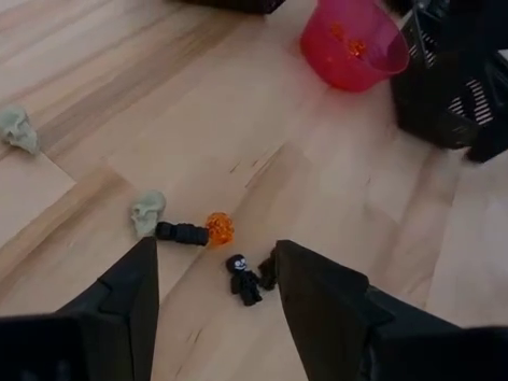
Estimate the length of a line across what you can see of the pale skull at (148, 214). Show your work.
Actual span ≈ 2.0 cm
Edge pixels: (130, 214), (161, 214)
Span in the image = 161 - 130 = 31 px
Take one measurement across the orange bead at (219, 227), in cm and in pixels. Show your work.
Actual span ≈ 2.3 cm
Edge pixels: (218, 212), (222, 244)
Span in the image = √((222 - 218)² + (244 - 212)²) = 32 px
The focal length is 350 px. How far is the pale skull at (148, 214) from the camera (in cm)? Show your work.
Distance from the camera = focal length · actual span / span in the image = 350 · 2.0 / 31 = 22.6 cm
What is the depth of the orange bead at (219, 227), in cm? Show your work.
Distance from the camera = focal length · actual span / span in the image = 350 · 2.3 / 32 = 25.2 cm
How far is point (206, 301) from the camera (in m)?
0.233
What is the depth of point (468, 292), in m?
0.333
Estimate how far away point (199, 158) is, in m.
0.276
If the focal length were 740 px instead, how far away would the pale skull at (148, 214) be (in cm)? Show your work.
Distance from the camera = focal length · actual span / span in the image = 740 · 2.0 / 31 = 47.7 cm
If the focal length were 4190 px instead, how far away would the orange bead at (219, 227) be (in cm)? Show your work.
Distance from the camera = focal length · actual span / span in the image = 4190 · 2.3 / 32 = 301.2 cm
